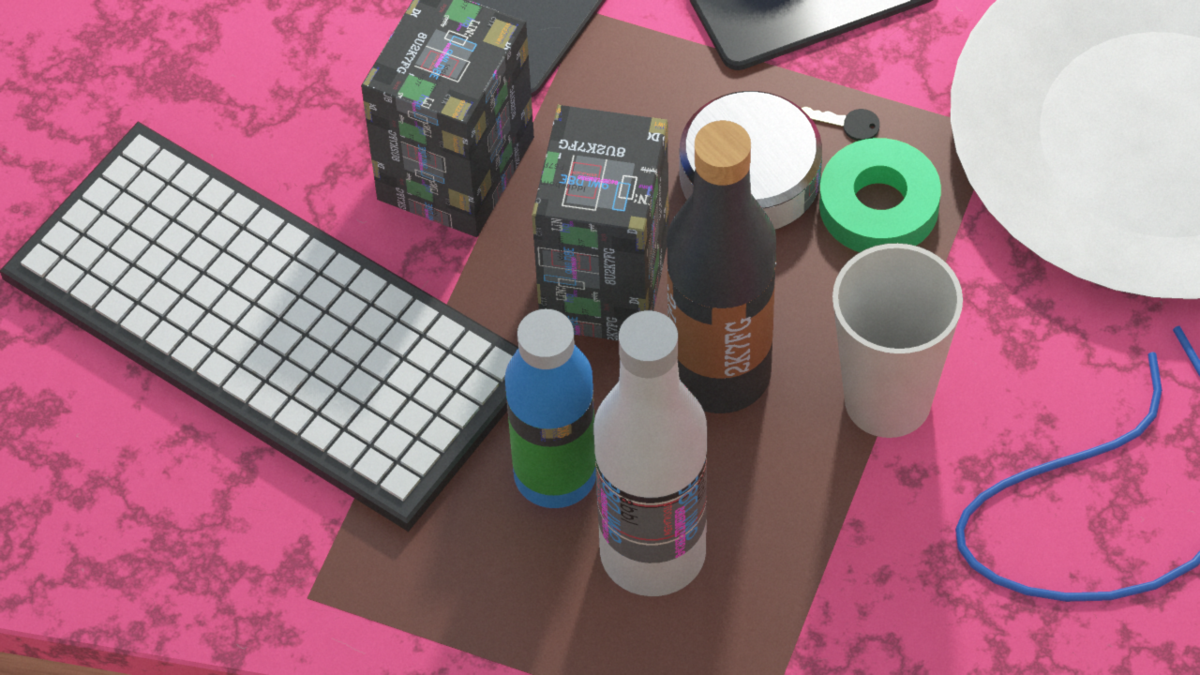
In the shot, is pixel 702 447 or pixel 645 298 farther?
pixel 645 298

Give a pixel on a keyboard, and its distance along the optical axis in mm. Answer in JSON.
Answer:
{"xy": [270, 323], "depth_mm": 2019}

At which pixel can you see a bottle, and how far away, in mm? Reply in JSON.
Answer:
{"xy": [651, 465], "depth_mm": 1817}

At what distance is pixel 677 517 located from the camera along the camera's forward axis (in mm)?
1867

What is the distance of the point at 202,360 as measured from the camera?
6.593 ft

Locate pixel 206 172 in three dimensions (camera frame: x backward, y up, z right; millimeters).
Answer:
(-2080, 99, -236)

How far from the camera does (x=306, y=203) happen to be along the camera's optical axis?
6.835ft

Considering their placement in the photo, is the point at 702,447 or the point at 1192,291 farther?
the point at 1192,291

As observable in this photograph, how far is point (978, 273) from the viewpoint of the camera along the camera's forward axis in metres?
2.047

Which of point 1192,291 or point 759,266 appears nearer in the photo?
point 759,266

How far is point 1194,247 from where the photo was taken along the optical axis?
6.707ft

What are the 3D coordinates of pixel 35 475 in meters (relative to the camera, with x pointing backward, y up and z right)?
(-1.990, -0.079, -0.324)

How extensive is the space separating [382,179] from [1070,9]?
438 millimetres

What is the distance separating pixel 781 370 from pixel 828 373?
2.7cm

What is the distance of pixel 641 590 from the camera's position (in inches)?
76.18

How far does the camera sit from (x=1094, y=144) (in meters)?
2.087

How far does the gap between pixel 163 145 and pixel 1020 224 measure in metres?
0.516

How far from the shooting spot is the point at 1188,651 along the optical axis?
191.5 cm

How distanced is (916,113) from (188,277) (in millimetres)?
451
